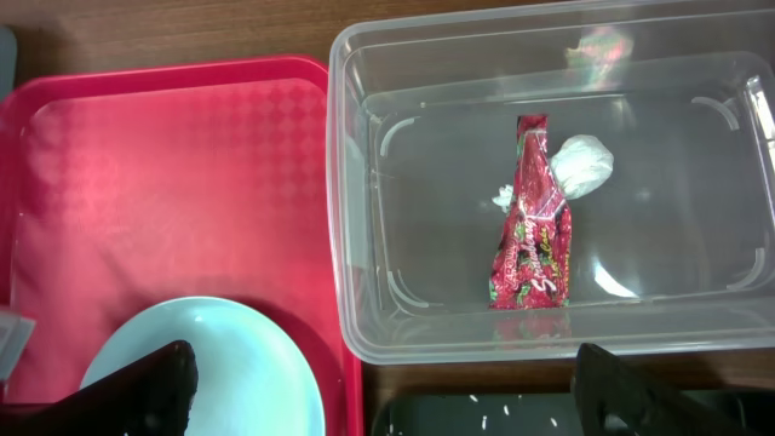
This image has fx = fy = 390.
To be in the horizontal centre of the wrist-camera image, the white tissue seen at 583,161 would need to be nudged to the left.
In this photo, the way the red tray seen at 162,159 must go, left or right, to reach the red wrapper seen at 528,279 is right.
The way the white tissue must go, vertically in the frame, to land at the red wrapper is down.
For the red wrapper versus the red tray seen at 162,159 in the camera frame, the vertical direction is down.
